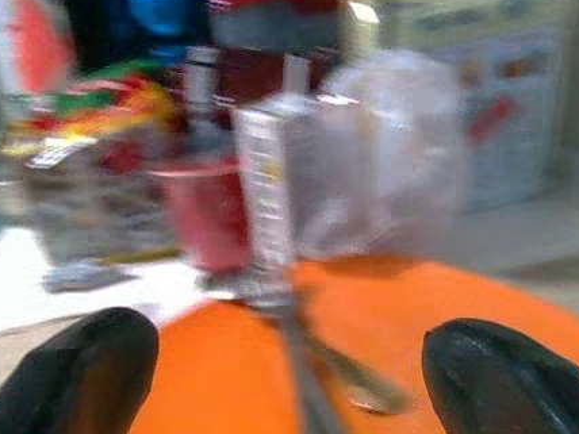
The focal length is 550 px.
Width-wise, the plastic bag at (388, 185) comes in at 9 cm.
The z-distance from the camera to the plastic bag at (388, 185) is 33 cm.
